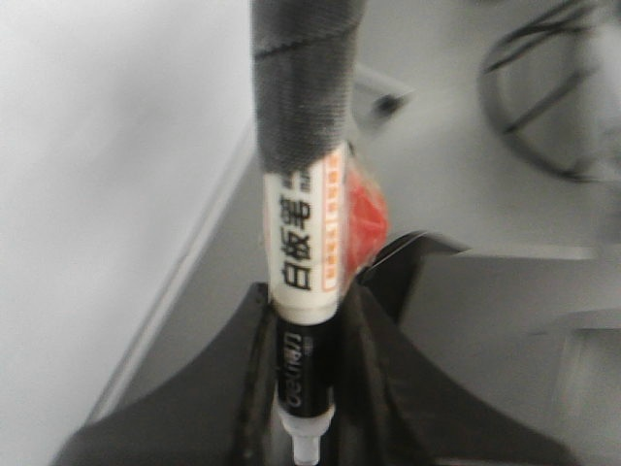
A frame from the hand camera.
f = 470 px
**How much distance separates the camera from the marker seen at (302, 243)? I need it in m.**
0.093 m

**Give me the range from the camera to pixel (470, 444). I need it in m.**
0.060 m

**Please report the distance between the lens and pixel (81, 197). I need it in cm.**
29.6 cm

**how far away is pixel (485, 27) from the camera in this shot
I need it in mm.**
1380 mm

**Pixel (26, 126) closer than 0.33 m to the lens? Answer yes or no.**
yes

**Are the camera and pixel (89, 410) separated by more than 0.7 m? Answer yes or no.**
no

